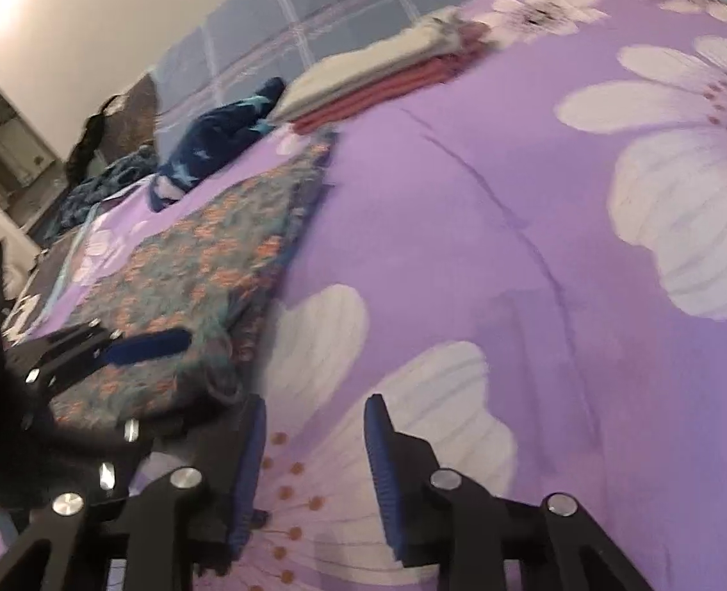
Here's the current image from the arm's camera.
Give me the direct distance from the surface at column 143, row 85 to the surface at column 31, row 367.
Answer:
around 59 inches
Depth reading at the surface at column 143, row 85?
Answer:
around 47 inches
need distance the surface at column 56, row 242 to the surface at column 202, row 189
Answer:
around 39 inches
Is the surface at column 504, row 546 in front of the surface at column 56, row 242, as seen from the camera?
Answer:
yes
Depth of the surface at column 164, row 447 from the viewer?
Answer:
around 6 inches
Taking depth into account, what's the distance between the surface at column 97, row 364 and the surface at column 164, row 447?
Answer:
around 3 inches
